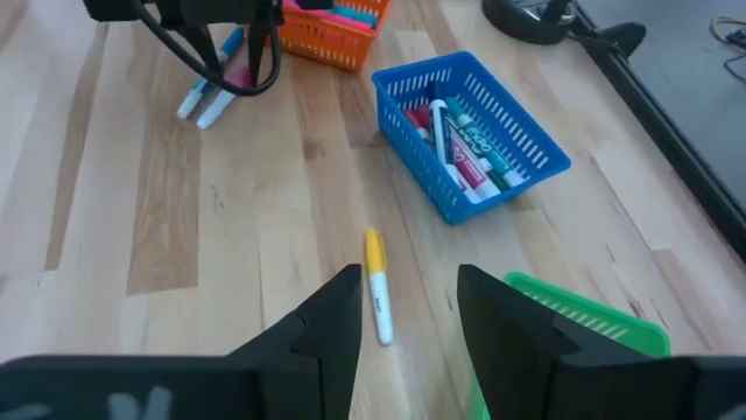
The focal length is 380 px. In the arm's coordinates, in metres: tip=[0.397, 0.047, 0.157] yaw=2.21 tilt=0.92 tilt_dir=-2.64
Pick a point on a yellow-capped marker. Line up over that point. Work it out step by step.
Yellow-capped marker: pixel (378, 284)
Where the gripper would land: (347, 372)
Offset right in the picture ≈ 0.019 m
Offset up in the picture ≈ 0.059 m
Picture right, in the arm's axes = (cos(yaw), sin(yaw)) = (cos(2.21), sin(2.21)) = (-0.597, 0.803)
Picture up, in the arm's axes = (-sin(yaw), cos(yaw)) = (-0.803, -0.597)
Move = offset right * picture right + offset up * picture up = 0.019 * (-0.597, 0.803) + 0.059 * (-0.803, -0.597) = (-0.059, -0.020) m
Goal = tip + move = (0.397, 0.047) + (-0.059, -0.020) = (0.338, 0.027) m
Length of the move = sqrt((-0.059)^2 + (-0.020)^2) = 0.062 m
Lined up already (within 0.02 m)? 0.062 >= 0.02, so no
